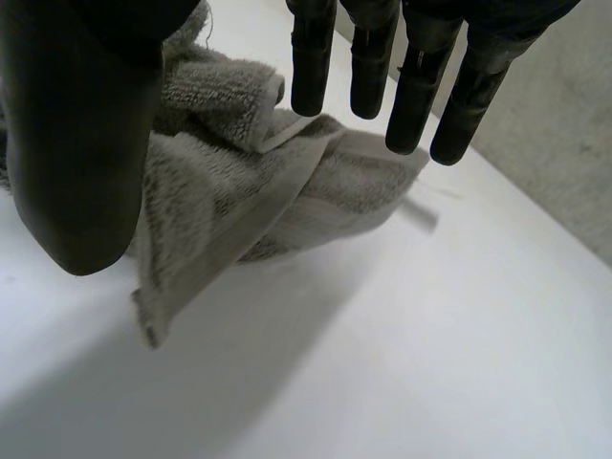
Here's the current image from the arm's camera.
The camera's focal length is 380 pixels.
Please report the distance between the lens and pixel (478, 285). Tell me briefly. 41.0 cm, roughly.
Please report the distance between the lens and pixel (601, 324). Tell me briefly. 48.1 cm, roughly.
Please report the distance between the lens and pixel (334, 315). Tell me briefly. 30.7 cm, roughly.
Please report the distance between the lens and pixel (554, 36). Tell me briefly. 54.5 cm, roughly.
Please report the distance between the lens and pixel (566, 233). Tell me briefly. 59.6 cm, roughly.
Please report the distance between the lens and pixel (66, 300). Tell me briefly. 22.4 cm, roughly.
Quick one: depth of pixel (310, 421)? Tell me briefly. 24.8 cm or so.
